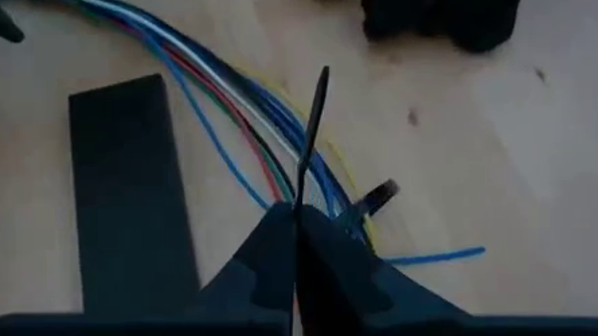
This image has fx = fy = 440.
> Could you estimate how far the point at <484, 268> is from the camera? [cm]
20.9 cm
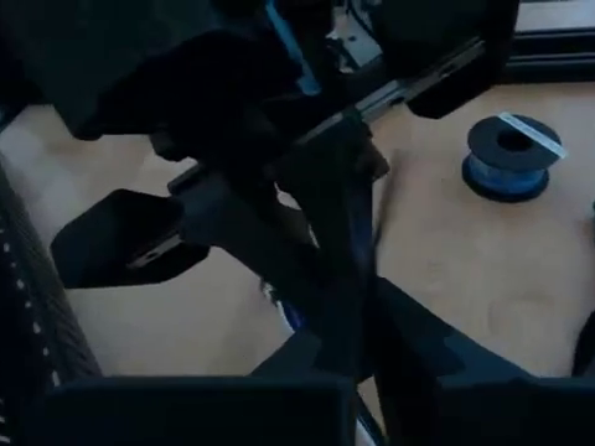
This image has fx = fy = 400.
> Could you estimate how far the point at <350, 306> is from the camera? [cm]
8.5 cm
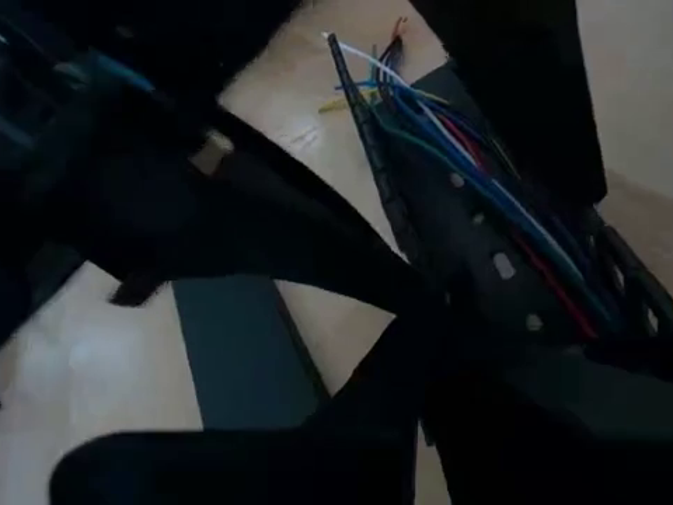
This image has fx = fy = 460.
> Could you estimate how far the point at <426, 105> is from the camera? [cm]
18.4 cm
